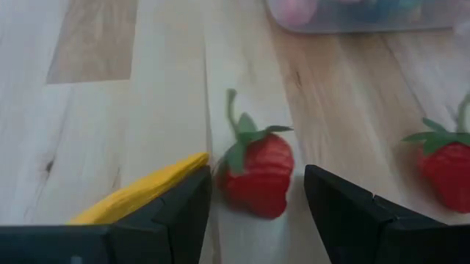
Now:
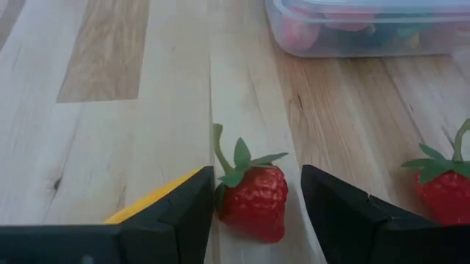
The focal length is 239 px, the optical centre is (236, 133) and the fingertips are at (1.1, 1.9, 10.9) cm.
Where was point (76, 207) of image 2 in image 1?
[70, 190]
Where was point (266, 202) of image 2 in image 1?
[271, 175]
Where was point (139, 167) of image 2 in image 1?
[134, 148]
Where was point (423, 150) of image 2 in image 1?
[425, 123]
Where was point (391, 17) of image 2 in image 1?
out of view
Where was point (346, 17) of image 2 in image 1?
out of view
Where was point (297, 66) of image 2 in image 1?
[295, 42]
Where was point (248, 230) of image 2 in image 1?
[248, 204]
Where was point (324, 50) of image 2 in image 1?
[324, 24]
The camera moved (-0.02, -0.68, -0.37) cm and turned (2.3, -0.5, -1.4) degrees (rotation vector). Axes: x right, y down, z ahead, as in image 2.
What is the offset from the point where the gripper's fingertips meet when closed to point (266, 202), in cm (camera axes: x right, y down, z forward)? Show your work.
Same point in image 1: (271, 175)
Lens distortion: small
Corrected for the turn = (271, 175) rotated by (-2.3, 0.5, 1.4) degrees = (272, 186)
Disparity in y = 186 - 202 = -16 px
Pixels from centre = 186 - 133 = 53 px
Depth = (focal length * move down - pixels from centre * move ahead) / disparity = (239 * (-0.68) - 53 * (-0.37)) / (-16) = (-162.52 - (-19.61)) / (-16) = -142.91 / (-16) = 8.9 cm
Right of the camera = (x - centre x) * depth / focal length = (266 - 236) * 8.9 / 239 = 1.1 cm
Down from the camera = (y - centre y) * depth / focal length = (202 - 133) * 8.9 / 239 = 2.6 cm
Offset = (right, down, depth) - fingertips = (1.1, 2.6, 8.9) - (1.1, 1.9, 10.9) = (0.0, 0.7, -2.0) cm
If I closed now, would that point be between the fingertips? yes
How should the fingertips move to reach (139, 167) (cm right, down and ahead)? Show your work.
Same point in image 1: (134, 148)
Lens distortion: small
Corrected for the turn = (134, 148) rotated by (-2.3, 0.5, 1.4) degrees = (136, 155)
Disparity in y = 155 - 167 = -12 px
Pixels from centre = 155 - 133 = 22 px
Depth = (focal length * move down - pixels from centre * move ahead) / disparity = (239 * (-0.68) - 22 * (-0.37)) / (-12) = (-162.52 - (-8.14)) / (-12) = -154.38 / (-12) = 12.9 cm
Right of the camera = (x - centre x) * depth / focal length = (139 - 236) * 12.9 / 239 = -5.2 cm
Down from the camera = (y - centre y) * depth / focal length = (167 - 133) * 12.9 / 239 = 1.8 cm
Offset = (right, down, depth) - fingertips = (-5.2, 1.8, 12.9) - (1.1, 1.9, 10.9) = (-6.3, -0.1, 2.0) cm
If I closed now, would that point be between the fingertips? no
